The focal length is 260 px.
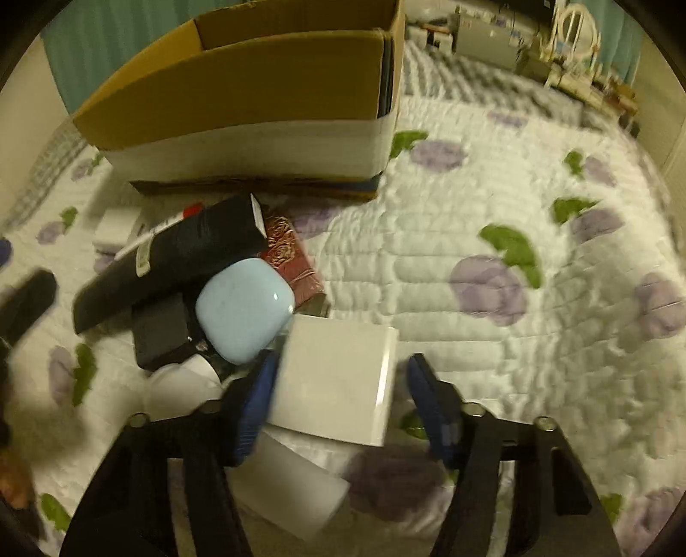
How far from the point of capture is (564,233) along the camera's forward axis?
135 mm

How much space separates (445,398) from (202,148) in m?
0.171

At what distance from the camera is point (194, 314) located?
0.120 metres

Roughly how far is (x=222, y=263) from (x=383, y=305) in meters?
0.082

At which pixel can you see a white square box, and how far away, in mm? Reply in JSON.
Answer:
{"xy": [335, 377], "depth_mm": 99}

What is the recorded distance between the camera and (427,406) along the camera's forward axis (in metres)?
0.084

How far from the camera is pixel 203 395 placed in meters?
0.086

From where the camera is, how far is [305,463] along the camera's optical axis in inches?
3.21

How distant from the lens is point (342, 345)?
0.347ft

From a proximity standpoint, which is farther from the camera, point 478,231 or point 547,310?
point 478,231

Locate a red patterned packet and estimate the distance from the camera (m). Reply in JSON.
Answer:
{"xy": [292, 262], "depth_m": 0.137}

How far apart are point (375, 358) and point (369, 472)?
0.054m

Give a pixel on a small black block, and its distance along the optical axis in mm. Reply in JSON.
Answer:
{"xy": [159, 330], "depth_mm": 112}

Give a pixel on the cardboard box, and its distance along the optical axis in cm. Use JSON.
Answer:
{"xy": [240, 107], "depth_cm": 9.5}

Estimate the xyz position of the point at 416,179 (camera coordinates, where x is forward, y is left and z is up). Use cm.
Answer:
(16.6, -5.0, 7.4)

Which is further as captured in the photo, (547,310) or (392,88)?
(547,310)

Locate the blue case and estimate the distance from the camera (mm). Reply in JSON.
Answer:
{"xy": [245, 309], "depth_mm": 113}

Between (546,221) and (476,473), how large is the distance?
0.568ft

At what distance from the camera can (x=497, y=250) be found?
0.133 m

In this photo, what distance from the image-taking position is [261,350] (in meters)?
0.109

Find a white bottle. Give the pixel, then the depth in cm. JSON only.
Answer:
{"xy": [292, 484], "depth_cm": 7.3}

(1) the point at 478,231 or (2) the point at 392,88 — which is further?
(1) the point at 478,231

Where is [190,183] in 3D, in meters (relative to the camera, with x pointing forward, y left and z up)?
(0.159, 0.111, 0.076)
